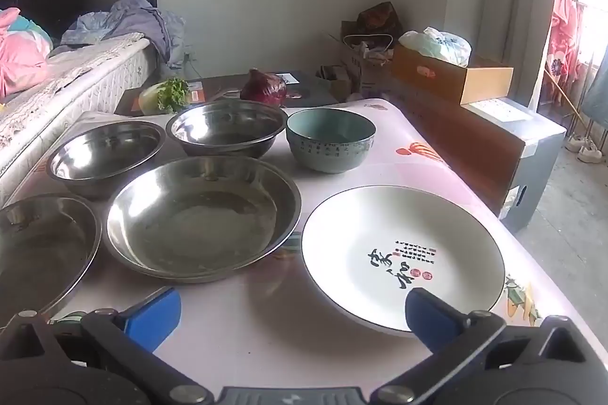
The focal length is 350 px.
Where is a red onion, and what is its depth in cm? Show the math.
Location: (264, 87)
Edges: (246, 83), (286, 91)
Apparent size = sqrt((286 - 246)^2 + (91 - 83)^2) = 41 px
Actual size ≈ 8.6 cm
Distance from the camera = focal length * actual size / apparent size = 350 * 8.6 / 41 = 73.4 cm
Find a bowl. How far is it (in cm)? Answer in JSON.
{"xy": [196, 219], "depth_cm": 36.3}
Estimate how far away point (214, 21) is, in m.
1.715
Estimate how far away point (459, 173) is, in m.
1.029
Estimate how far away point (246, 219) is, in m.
0.363
